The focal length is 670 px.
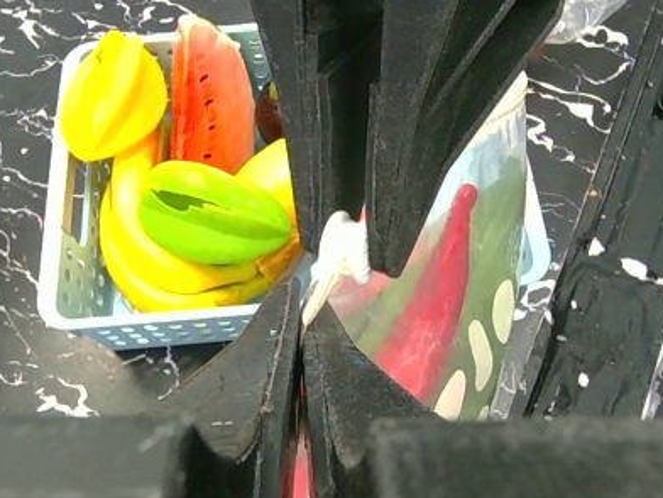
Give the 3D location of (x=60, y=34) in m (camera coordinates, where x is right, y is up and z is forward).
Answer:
(-0.239, 0.188, 0.566)

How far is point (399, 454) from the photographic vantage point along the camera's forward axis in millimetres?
32

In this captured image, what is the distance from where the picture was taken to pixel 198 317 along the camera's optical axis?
0.38m

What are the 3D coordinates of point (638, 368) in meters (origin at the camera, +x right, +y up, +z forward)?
(0.199, -0.077, 0.439)

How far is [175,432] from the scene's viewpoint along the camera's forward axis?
0.117 feet

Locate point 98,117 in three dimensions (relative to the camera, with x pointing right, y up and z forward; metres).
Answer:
(-0.144, 0.081, 0.402)

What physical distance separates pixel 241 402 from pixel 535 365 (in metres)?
0.39

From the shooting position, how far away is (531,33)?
15.5 centimetres

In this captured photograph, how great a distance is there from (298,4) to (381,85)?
22 mm

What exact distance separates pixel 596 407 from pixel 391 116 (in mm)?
364

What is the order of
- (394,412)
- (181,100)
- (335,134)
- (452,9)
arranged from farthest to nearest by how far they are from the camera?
(181,100), (335,134), (452,9), (394,412)

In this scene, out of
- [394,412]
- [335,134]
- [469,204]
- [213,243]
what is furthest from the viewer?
[213,243]

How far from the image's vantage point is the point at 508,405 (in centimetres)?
43.1

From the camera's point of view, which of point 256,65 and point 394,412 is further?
point 256,65

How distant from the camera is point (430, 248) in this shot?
0.24 m

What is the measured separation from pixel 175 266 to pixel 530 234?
0.21 meters

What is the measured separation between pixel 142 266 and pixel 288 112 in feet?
0.95

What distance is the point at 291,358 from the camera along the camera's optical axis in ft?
0.35

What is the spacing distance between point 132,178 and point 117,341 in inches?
4.07

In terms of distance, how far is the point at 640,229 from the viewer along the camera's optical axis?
478 millimetres

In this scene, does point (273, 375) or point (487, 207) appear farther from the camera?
point (487, 207)

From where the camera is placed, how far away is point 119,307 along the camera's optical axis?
1.443 feet

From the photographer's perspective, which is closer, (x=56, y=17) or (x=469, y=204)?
(x=469, y=204)
